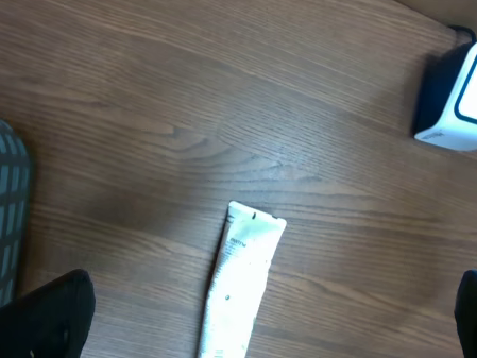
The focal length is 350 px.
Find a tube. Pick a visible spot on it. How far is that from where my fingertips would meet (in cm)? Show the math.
Where the fingertips would meet: pixel (266, 290), depth ≈ 9.5 cm
Tube: pixel (252, 229), depth ≈ 39.2 cm
Forward = object depth - fingertip depth = 39.2 - 9.5 = 29.7 cm
Right of the fingertips ≈ -1.9 cm
Down from the fingertips ≈ 3.6 cm
Distance = √(forward² + right² + down²) = √(29.7² + (-1.9)² + 3.6²) = 30.0 cm
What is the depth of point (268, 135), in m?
0.412
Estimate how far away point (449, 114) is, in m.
0.395
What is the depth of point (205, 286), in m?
0.396
